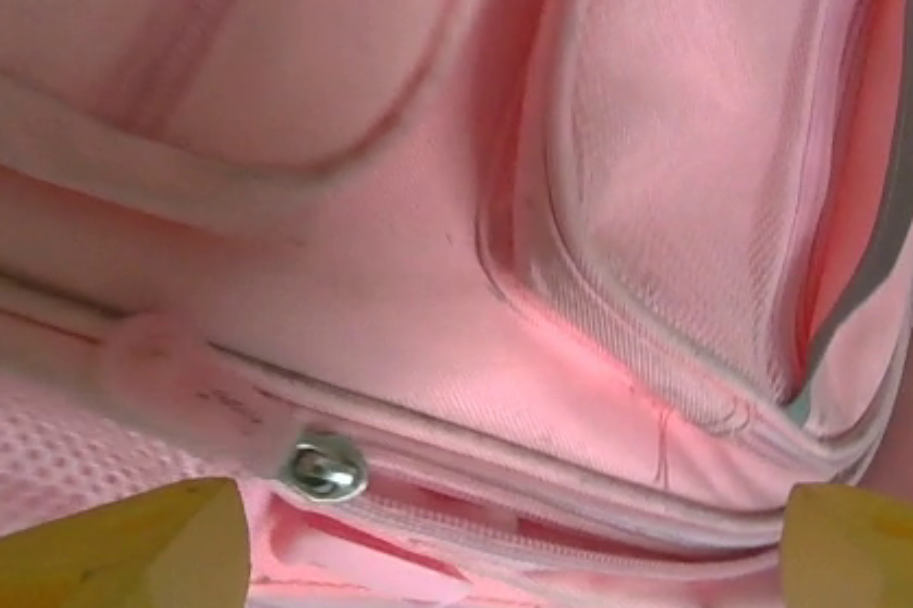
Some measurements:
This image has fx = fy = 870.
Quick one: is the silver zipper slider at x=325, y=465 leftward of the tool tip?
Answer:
yes
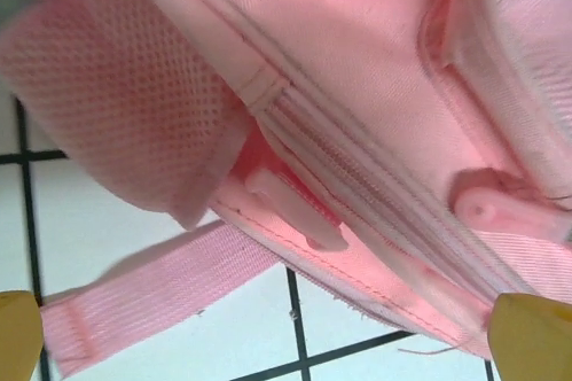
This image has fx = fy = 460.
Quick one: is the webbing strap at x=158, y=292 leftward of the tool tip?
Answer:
yes
